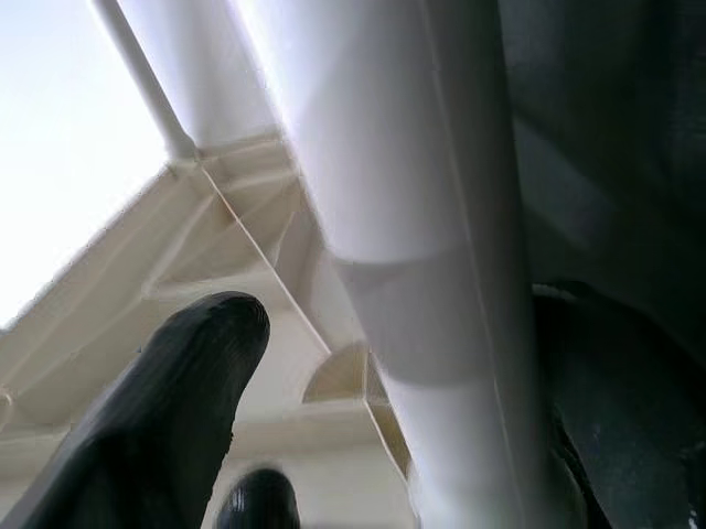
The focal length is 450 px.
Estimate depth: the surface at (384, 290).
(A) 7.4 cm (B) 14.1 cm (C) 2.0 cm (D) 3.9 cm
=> A
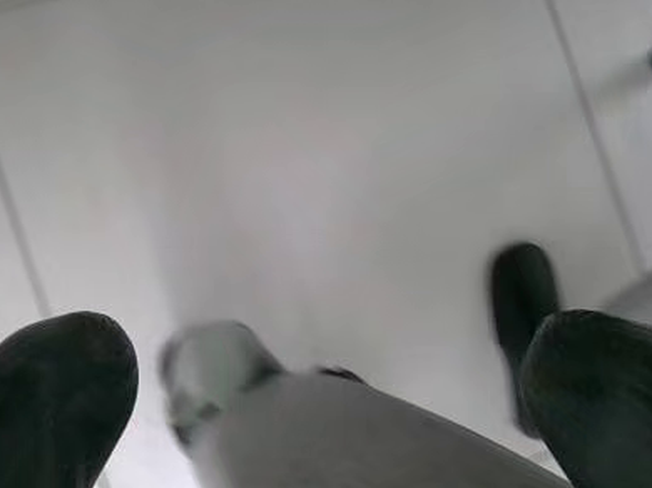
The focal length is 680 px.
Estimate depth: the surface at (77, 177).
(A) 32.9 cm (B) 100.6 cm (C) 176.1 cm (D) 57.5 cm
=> D
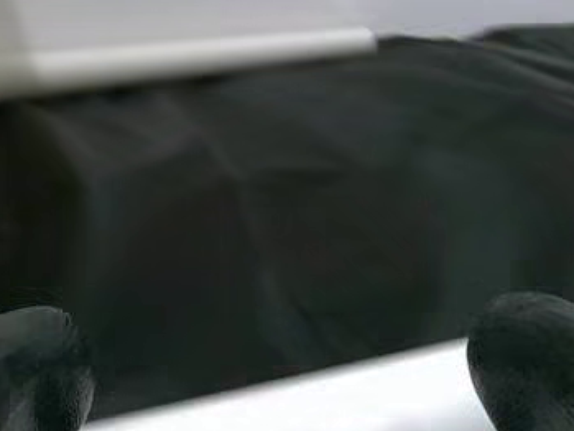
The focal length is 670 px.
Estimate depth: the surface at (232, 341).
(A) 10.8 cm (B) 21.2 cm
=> B
